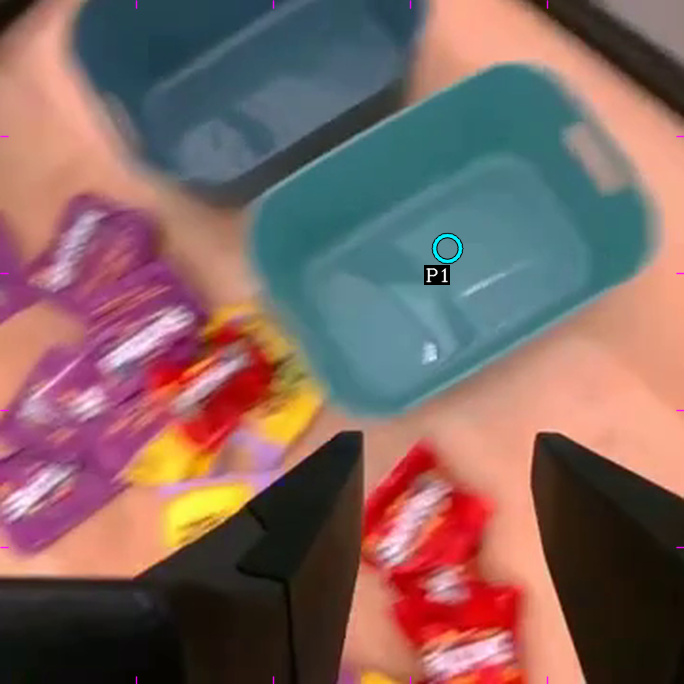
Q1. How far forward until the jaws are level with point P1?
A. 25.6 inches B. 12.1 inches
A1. B. 12.1 inches

